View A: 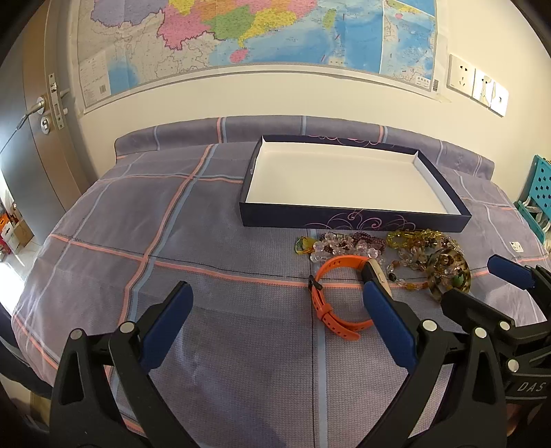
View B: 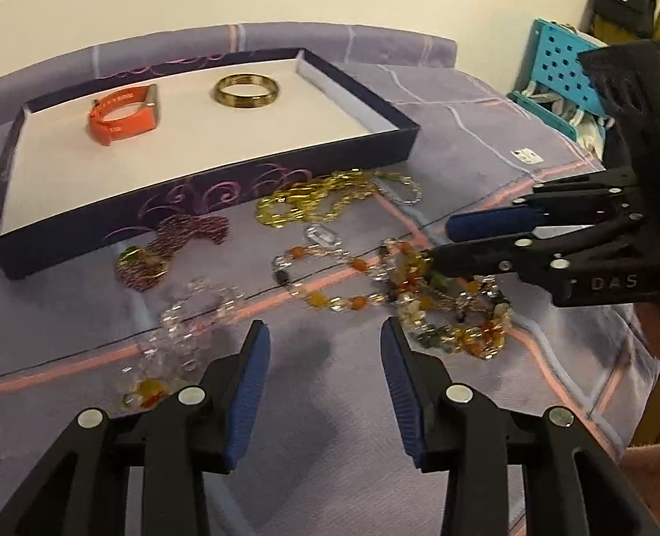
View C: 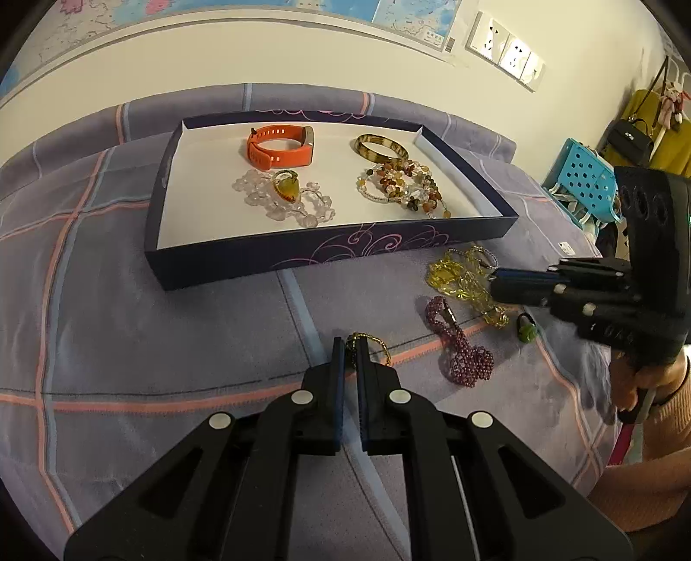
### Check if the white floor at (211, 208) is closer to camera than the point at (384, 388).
No

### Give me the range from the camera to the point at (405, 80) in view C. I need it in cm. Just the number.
32.4

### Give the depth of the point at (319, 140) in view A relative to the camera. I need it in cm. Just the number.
33.6

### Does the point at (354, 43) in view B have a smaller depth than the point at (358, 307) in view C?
No

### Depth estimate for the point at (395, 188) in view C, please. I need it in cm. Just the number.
21.8

